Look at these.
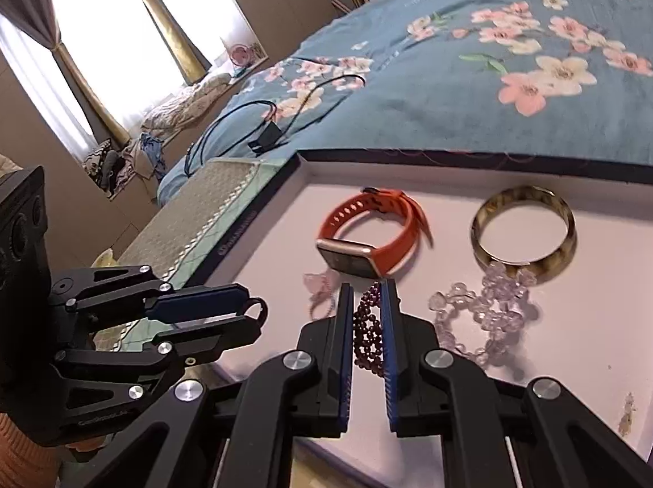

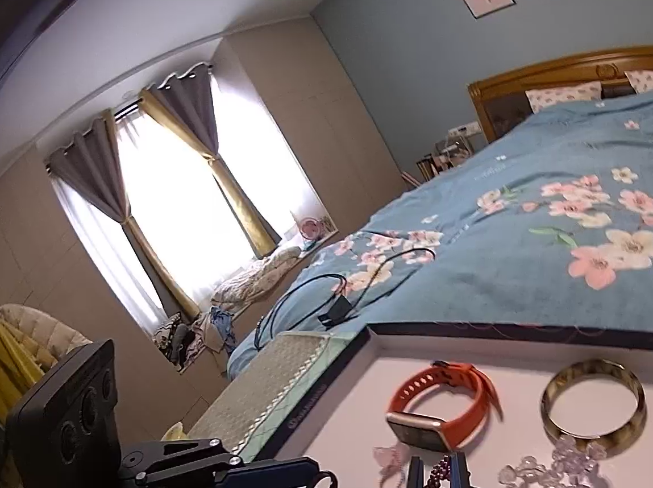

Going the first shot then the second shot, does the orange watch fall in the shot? yes
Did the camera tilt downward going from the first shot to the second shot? no
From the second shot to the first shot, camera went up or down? down
